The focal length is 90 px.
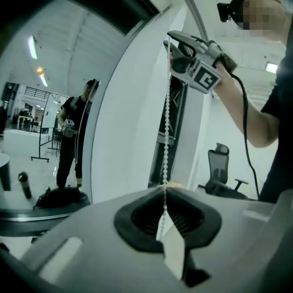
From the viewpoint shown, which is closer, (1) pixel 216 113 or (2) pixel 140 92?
(2) pixel 140 92

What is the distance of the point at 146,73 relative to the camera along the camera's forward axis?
211 mm

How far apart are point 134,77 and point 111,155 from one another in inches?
10.62

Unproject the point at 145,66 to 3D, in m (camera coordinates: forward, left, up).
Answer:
(0.218, 0.012, 0.255)

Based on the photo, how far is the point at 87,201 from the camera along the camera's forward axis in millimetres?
501

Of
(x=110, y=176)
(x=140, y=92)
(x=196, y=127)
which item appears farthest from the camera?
(x=196, y=127)

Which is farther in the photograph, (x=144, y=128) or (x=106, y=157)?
(x=106, y=157)

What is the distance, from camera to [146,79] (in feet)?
0.674

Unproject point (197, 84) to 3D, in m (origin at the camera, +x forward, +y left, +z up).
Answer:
(0.159, -0.120, 0.155)

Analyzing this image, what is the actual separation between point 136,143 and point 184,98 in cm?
99.3

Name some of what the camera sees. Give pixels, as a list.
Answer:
- chain [167,137]

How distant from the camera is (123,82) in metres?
0.283

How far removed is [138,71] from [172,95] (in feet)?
2.866

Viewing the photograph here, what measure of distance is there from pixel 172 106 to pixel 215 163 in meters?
0.949

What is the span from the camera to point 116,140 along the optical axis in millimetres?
262

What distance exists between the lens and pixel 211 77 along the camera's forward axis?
0.120m

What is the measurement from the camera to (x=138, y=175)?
0.236 meters

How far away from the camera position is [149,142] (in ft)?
0.799
